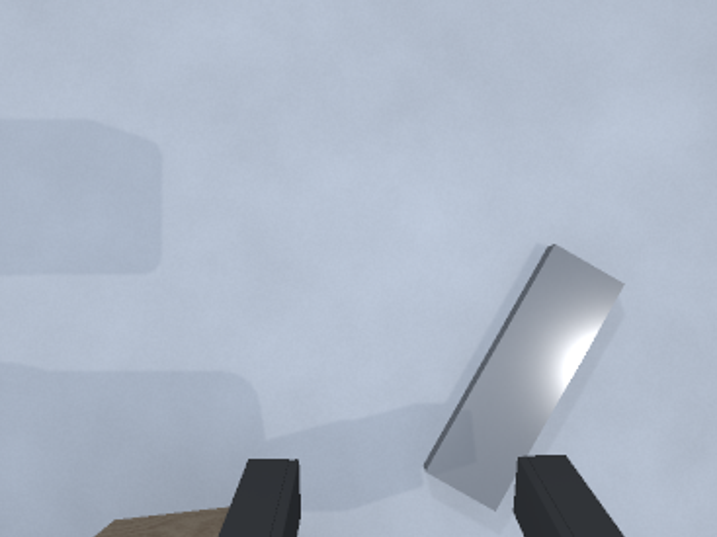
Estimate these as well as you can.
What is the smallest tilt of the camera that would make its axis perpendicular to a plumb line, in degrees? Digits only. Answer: 86
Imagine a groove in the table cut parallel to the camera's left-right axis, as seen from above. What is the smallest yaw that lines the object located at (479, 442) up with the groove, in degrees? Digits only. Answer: 60
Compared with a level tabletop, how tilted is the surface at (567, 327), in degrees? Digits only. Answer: 0
